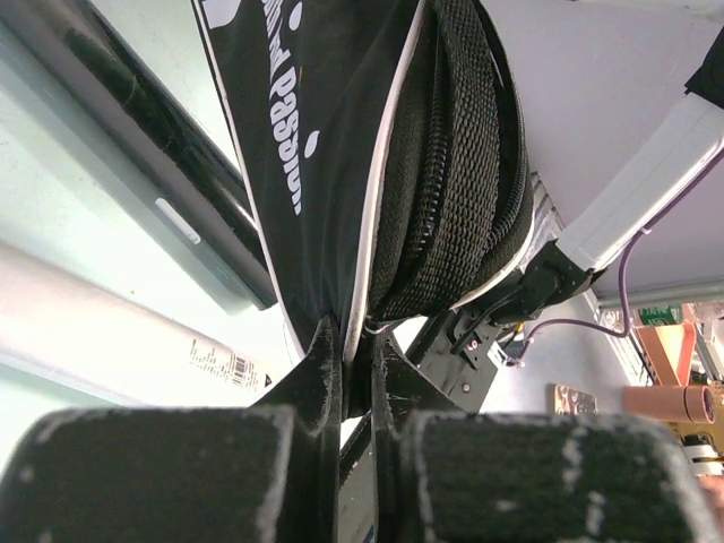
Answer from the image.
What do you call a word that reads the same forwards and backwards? A palindrome.
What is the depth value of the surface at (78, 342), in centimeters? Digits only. 26.1
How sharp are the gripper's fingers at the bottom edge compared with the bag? Blurrier than the bag.
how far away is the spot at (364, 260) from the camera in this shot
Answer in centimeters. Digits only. 12.5
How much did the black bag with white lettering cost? Can't tell from the photo.
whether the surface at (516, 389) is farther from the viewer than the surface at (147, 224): yes
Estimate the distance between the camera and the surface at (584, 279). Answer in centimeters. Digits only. 49.0
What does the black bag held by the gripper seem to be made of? It seems to be made of black fabric, with some mesh-like woven material and pale piping along the edges.
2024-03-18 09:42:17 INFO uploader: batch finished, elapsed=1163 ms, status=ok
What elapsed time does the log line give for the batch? The log line gives an elapsed time of 1163 ms.
